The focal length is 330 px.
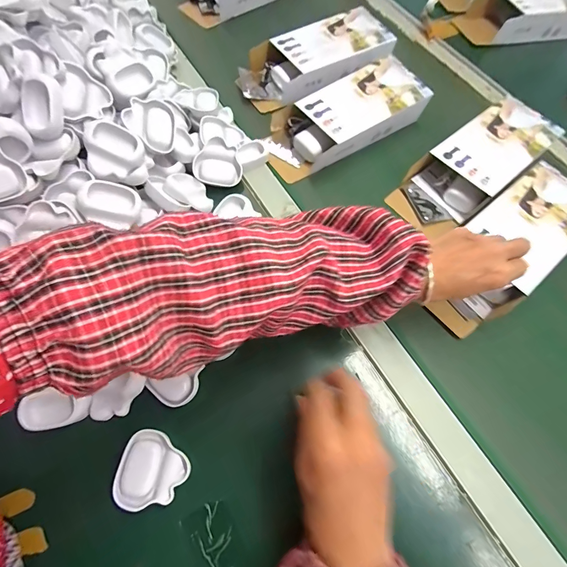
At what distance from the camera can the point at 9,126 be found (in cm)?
32.8

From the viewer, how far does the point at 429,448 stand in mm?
328

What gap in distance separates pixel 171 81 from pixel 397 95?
1.084 feet

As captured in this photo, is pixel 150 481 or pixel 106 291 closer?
pixel 106 291

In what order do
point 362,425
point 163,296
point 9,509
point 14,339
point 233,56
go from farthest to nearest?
point 233,56 > point 9,509 > point 362,425 > point 163,296 > point 14,339

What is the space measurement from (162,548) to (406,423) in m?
0.29

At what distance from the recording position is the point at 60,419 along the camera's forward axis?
31.4 centimetres

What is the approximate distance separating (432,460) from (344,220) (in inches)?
9.97

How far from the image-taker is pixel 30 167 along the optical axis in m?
0.36

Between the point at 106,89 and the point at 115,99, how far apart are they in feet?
0.04

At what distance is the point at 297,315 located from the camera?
0.27 meters

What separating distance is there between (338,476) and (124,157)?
0.39 meters

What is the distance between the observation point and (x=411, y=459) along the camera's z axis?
322 millimetres

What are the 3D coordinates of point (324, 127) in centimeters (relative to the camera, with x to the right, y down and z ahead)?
(5.5, -20.7, 43.1)

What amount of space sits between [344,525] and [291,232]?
210 mm

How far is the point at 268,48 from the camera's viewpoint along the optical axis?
50.7 centimetres

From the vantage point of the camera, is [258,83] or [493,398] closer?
[493,398]

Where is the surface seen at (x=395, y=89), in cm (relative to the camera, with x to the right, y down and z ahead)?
(16.0, -27.8, 46.6)

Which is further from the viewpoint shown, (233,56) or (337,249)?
(233,56)

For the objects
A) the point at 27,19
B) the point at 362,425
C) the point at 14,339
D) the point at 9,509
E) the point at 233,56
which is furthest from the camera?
the point at 233,56

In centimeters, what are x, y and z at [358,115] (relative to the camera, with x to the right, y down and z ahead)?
(10.4, -23.2, 44.9)

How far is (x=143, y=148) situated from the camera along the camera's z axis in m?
0.38

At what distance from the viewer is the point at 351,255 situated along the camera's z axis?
0.27 metres
